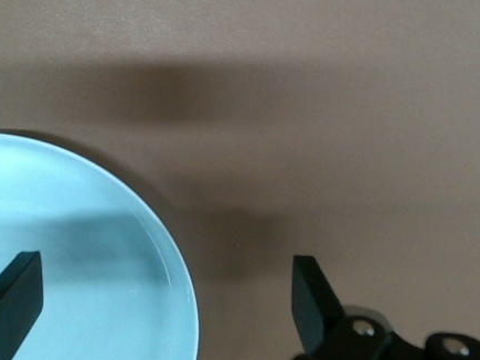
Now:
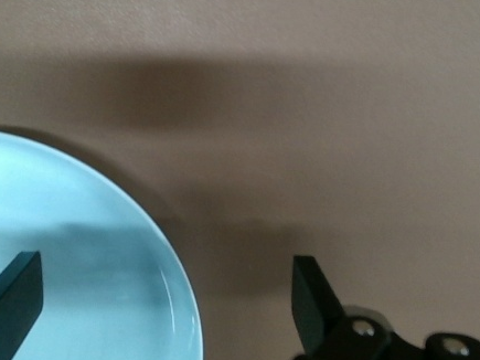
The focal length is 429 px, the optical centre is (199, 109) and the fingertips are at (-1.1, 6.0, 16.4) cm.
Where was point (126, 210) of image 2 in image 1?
[125, 198]
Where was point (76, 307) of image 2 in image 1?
[85, 285]
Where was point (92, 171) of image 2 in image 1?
[93, 165]
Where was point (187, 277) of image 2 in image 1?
[183, 259]
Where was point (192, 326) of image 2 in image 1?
[188, 304]
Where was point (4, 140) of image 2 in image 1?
[13, 142]
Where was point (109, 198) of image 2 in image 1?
[109, 188]
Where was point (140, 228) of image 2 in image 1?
[138, 214]
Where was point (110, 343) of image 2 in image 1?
[116, 320]
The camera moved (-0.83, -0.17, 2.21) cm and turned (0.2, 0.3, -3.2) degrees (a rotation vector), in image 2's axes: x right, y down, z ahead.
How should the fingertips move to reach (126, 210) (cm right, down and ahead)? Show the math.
Match in image 1: (125, 198)
Lens distortion: small
With the camera's turn undone = (125, 198) rotated by (-0.2, -0.3, 3.2) degrees = (118, 195)
Parallax in y = 195 - 210 = -15 px
Pixels from centre = 195 - 109 = 86 px
Depth = (focal length * move down - pixels from centre * move ahead) / parallax = (429 * (-0.17) - 86 * 2.21) / (-15) = (-72.93 - 190.06) / (-15) = -262.99 / (-15) = 17.5 cm
Right of the camera = (x - centre x) * depth / focal length = (126 - 199) * 17.5 / 429 = -3.0 cm
Down from the camera = (y - centre y) * depth / focal length = (210 - 109) * 17.5 / 429 = 4.1 cm
Offset = (right, down, depth) - fingertips = (-3.0, 4.1, 17.5) - (-1.1, 6.0, 16.4) = (-1.9, -1.9, 1.1) cm
Would the fingertips close on that exact spot? maybe
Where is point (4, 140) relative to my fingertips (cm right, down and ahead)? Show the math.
Match in image 1: (13, 142)
Lens distortion: small
With the camera's turn undone = (13, 142) rotated by (-0.2, -0.3, 3.2) degrees = (9, 133)
Parallax in y = 133 - 140 = -7 px, too small to triangulate
Depth by eye ≈ 16.2 cm
Right of the camera = (x - centre x) * depth / focal length = (4 - 199) * 16.2 / 429 = -7.4 cm
Down from the camera = (y - centre y) * depth / focal length = (140 - 109) * 16.2 / 429 = 1.2 cm
Offset = (right, down, depth) - fingertips = (-7.4, 1.2, 16.2) - (-1.1, 6.0, 16.4) = (-6.3, -4.8, -0.2) cm
Would the fingertips close on that exact spot? no
